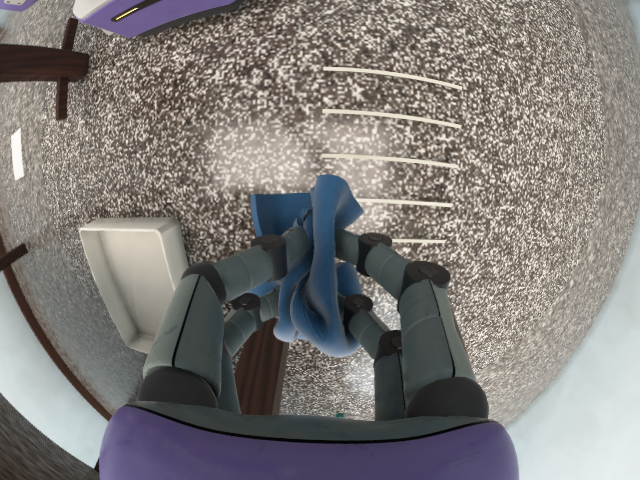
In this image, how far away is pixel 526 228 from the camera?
528mm

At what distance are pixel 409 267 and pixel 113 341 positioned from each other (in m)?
1.31

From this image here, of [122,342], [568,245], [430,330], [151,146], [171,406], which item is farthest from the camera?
[122,342]

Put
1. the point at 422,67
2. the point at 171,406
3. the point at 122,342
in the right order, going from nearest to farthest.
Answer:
the point at 171,406, the point at 422,67, the point at 122,342

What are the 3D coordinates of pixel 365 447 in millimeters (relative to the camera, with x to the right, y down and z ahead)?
(6, 29, 24)

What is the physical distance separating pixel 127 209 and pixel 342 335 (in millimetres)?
704

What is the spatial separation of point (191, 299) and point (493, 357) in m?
1.15

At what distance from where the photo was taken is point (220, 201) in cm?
51.8

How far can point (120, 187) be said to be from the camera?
0.50 metres

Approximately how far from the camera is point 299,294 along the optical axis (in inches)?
4.71

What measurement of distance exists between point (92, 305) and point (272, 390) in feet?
3.41

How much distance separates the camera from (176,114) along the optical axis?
1.422ft

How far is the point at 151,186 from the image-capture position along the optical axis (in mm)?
500

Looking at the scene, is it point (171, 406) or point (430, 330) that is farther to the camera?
point (430, 330)

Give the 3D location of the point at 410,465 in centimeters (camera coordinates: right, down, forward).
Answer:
(1.2, 3.0, 2.1)

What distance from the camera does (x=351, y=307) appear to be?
4.71 inches

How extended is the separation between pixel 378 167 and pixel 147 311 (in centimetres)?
84.2

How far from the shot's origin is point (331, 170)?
48.9 cm

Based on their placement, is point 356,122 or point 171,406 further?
point 356,122

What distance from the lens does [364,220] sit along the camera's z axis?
1.745ft

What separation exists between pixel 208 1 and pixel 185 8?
4.9 cm

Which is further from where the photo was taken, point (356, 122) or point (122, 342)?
point (122, 342)

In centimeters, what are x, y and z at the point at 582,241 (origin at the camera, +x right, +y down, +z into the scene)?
(103.2, 0.6, 53.9)
